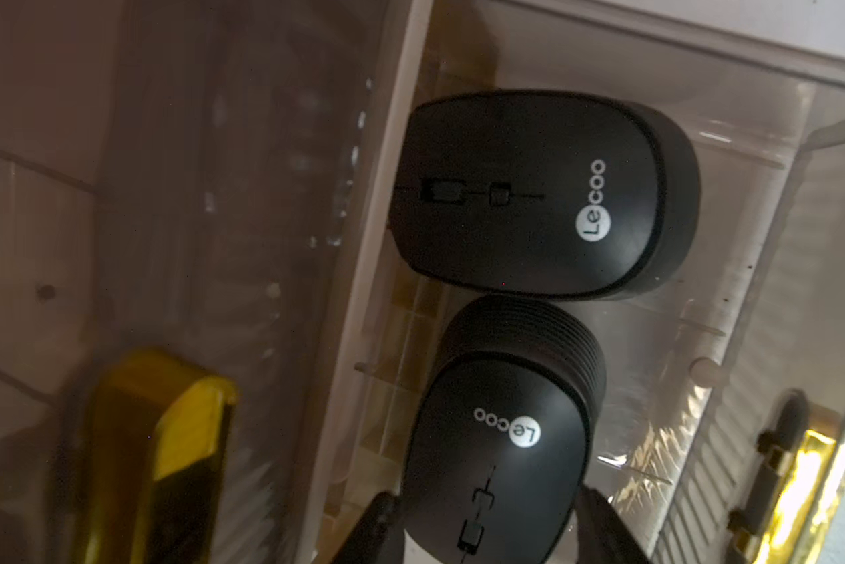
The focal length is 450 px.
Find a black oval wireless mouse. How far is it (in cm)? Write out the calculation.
Position in the image: (503, 432)
Opposite edges: (419, 411), (586, 463)
Size in the image = √((586 - 419)² + (463 - 411)²) = 175 px
Real size ≈ 5.5 cm
Depth = focal length · real size / size in the image = 450 · 5.5 / 175 = 14.1 cm
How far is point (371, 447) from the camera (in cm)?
19.0
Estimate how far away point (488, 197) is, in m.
0.14
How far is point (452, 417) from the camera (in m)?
0.14
